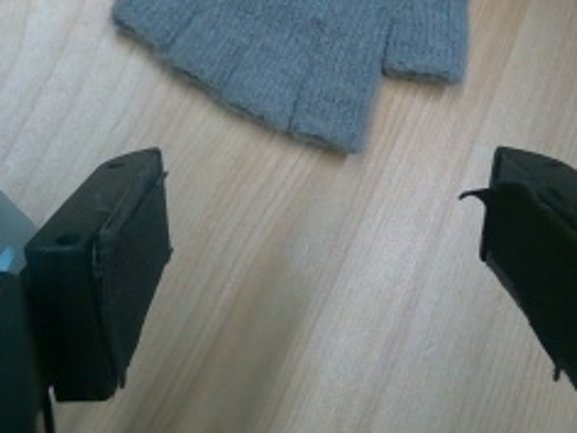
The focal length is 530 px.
The spot at pixel (363, 6) and the spot at pixel (143, 135): distance? Give it in cm. Roughly is fine.
Approximately 9 centimeters
Report the depth value at the spot at pixel (282, 199). Give it in cm. Roughly is fine.
Approximately 17 centimeters
Report the depth value at the spot at pixel (485, 326). Give it in cm. Roughly is fine.
Approximately 17 centimeters
